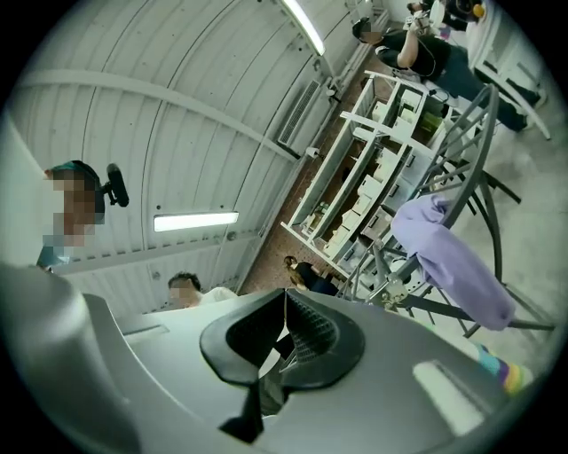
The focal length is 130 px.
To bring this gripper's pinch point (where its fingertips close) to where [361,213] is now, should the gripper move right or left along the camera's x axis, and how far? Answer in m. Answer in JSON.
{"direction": "right", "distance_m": 0.973}

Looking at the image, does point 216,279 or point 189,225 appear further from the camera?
point 216,279

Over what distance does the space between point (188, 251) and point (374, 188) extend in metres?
2.905

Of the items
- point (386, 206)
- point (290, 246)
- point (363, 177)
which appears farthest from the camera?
point (290, 246)

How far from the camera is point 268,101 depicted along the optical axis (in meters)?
1.596

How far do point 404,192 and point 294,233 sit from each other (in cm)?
165.0

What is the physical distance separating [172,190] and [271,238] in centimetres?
228.0

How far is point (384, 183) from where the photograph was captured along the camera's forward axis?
56.86 inches

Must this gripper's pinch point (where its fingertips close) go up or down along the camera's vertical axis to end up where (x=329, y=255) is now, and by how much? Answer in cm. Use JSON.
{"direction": "down", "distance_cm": 44.0}

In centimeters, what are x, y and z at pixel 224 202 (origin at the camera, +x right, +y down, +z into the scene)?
(-107.7, -36.1, 222.2)

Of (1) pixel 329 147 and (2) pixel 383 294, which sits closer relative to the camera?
(2) pixel 383 294

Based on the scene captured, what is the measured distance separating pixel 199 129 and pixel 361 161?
2.094 meters

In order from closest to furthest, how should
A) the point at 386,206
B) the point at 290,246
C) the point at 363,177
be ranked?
the point at 386,206 → the point at 363,177 → the point at 290,246

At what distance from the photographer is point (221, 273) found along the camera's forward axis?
3.406 m

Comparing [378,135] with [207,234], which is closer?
[378,135]

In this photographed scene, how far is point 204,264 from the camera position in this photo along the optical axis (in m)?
2.679

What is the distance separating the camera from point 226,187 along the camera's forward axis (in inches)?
81.47

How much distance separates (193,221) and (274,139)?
6.031 feet

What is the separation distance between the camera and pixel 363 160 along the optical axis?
5.337 ft

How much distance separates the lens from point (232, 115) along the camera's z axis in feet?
4.624

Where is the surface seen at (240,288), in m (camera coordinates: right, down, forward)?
(-1.489, 2.149, 4.026)

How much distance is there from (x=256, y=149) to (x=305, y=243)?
5.685 feet

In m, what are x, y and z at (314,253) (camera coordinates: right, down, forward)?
(0.576, 0.615, 2.678)

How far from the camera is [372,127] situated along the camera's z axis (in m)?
1.392

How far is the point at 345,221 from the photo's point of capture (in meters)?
1.759

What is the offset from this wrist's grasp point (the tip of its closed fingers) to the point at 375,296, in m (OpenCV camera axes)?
(0.199, 0.106, 0.130)

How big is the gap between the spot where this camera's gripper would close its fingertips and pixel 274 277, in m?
3.428
